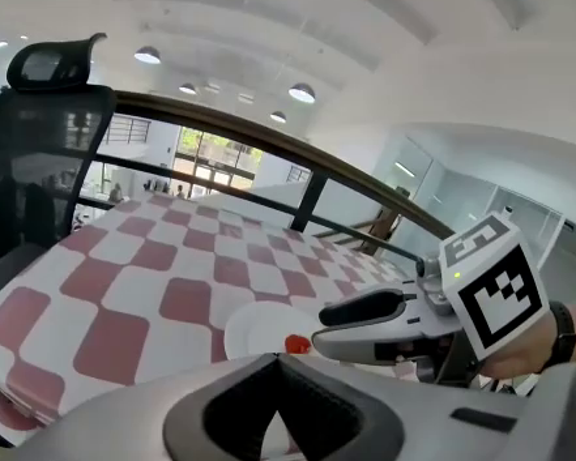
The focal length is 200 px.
(1) Can you tell how far the point at (404, 334) is from the camera?
Solution: ~12.4 centimetres
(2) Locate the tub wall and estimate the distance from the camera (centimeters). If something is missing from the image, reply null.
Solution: null
(3) I'd like the distance from the camera to the plate. If something is missing from the image, reply null.
Solution: ~22.7 centimetres
(4) Which is nearer to us in this shot, the point at (158, 286) or the point at (106, 345)?
Solution: The point at (106, 345)
